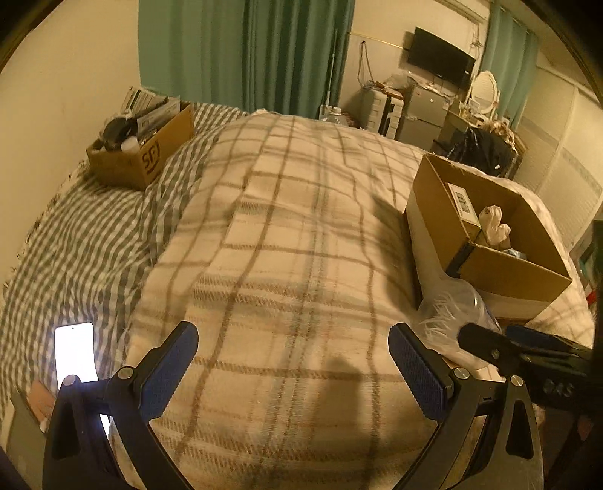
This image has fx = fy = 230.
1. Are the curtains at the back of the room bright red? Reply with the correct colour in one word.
Green
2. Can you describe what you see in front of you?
My gripper is open over a bed covered with patterned bedding, with cardboard boxes on it and curtains, a screen and furniture in the background.
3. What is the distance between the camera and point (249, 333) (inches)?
It's roughly 5 inches from the lens.
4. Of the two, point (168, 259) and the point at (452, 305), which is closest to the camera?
The point at (452, 305) sits closer.
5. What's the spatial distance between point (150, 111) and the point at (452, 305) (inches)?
Roughly 20 inches.
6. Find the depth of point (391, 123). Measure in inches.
Close to 62 inches.
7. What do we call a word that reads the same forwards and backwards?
It is called a palindrome.
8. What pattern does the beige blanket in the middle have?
It has a plaid pattern of crossing brown lines.
